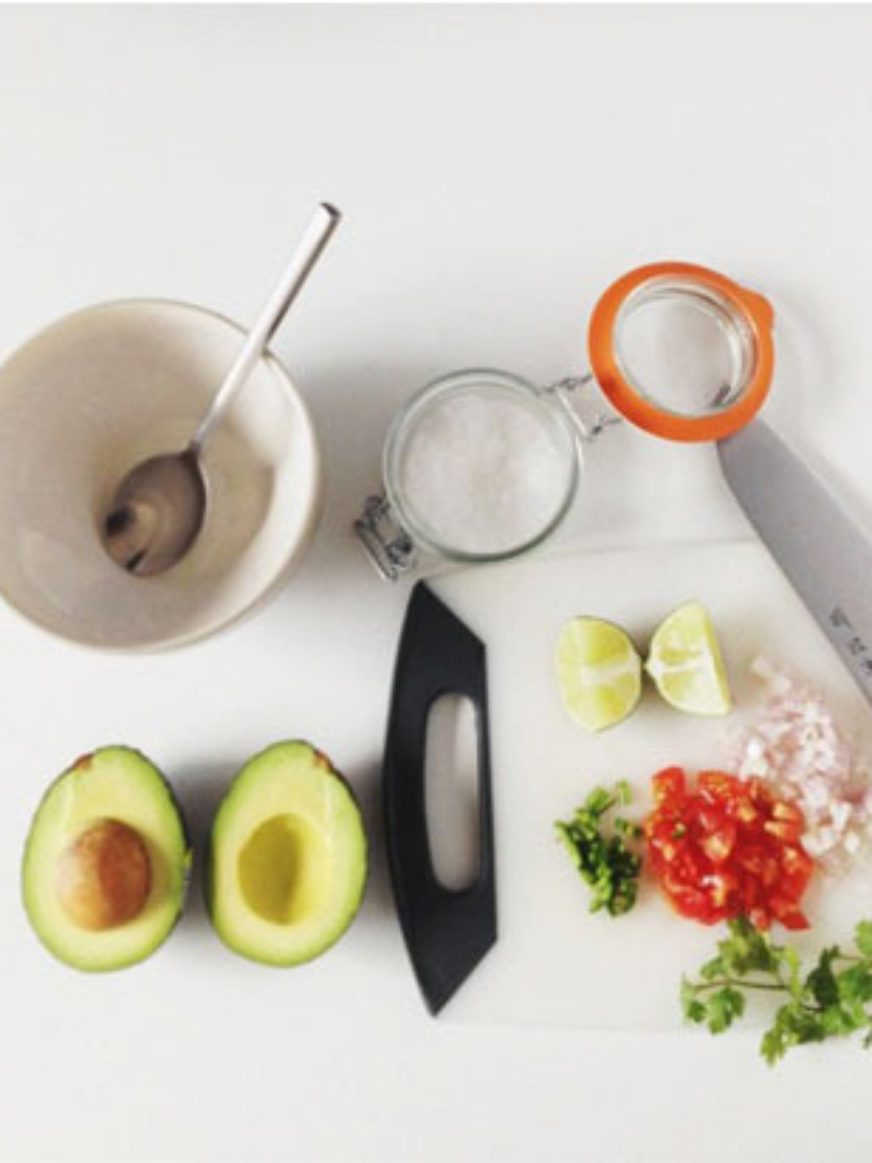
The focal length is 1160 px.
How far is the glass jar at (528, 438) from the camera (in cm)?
69.8
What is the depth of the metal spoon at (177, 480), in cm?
65.8
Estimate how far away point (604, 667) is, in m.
0.70
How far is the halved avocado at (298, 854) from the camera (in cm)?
65.4
